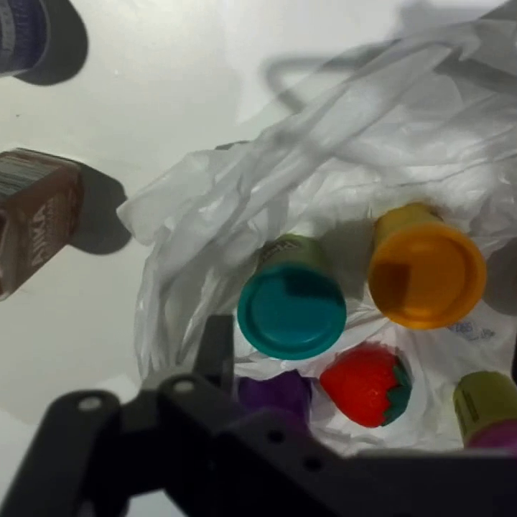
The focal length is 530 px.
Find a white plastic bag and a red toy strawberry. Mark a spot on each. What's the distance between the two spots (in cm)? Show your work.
White plastic bag: pixel (446, 128), depth ≈ 24.3 cm
Red toy strawberry: pixel (364, 384), depth ≈ 27.7 cm
Difference across the image ≈ 13.0 cm
Depth difference = 27.7 − 24.3 = 3.4 cm
Distance = √(difference across the image² + depth difference²) = √(13.0² + 3.4²) = 13.4 cm
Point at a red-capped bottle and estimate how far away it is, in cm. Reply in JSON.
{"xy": [22, 215], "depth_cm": 21.9}
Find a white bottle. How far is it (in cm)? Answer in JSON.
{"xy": [8, 36], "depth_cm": 21.4}
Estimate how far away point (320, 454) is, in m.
0.087
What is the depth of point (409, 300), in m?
0.238
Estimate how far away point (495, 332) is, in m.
0.297
